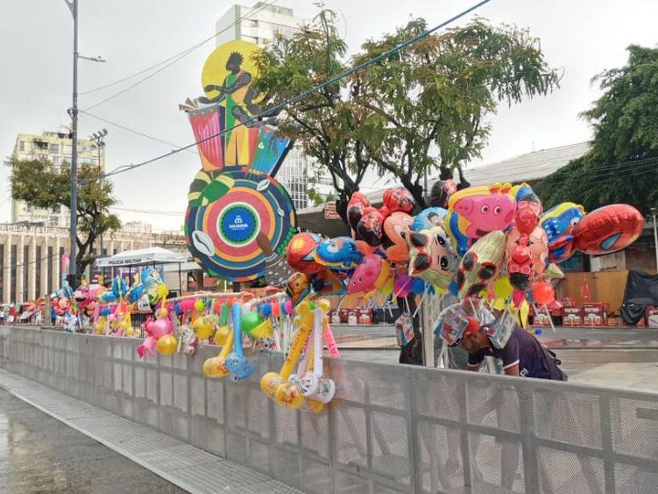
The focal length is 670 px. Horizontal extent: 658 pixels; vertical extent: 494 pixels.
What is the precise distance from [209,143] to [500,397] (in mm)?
19575

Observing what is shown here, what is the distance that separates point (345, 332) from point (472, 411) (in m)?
25.3

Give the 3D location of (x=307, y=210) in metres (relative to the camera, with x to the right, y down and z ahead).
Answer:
(-1.18, -2.07, 37.47)

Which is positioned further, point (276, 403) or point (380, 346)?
point (380, 346)

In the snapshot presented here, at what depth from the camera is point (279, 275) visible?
21.7 m

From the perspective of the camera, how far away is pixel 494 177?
34983mm

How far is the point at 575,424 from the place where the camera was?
372cm

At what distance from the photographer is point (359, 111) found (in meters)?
11.5

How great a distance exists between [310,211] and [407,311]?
29.6 meters

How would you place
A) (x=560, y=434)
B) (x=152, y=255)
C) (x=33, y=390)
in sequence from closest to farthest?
(x=560, y=434)
(x=33, y=390)
(x=152, y=255)

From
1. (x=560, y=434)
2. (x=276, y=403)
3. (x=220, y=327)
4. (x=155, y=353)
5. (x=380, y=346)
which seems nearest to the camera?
(x=560, y=434)

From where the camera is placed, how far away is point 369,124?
35.6ft

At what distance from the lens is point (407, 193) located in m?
6.18

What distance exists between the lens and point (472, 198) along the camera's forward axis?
498 centimetres

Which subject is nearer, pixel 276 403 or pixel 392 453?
pixel 392 453

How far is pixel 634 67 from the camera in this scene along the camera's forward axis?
25.5 meters

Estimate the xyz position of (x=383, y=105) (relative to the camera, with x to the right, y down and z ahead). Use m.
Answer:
(0.97, -2.51, 11.85)

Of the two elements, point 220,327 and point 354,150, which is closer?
point 220,327

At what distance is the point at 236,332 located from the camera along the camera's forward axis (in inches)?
273

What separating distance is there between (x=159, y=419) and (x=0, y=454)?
6.42 feet

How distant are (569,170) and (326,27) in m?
20.6

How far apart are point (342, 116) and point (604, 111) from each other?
18.9 m

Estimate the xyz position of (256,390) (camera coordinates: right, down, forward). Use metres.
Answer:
(-0.74, 1.46, 6.81)
